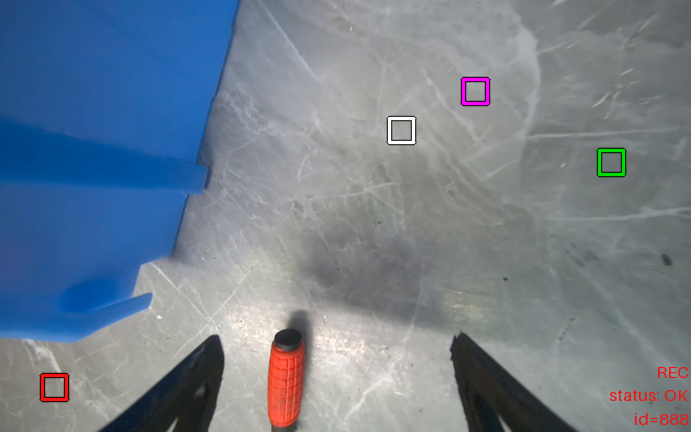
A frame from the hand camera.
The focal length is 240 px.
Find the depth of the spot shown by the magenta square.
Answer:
0.125 m
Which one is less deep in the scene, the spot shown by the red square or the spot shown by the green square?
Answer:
the spot shown by the green square
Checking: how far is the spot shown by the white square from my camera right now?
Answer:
0.130 m
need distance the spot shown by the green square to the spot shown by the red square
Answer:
0.356 m
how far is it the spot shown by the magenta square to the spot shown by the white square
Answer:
0.041 m
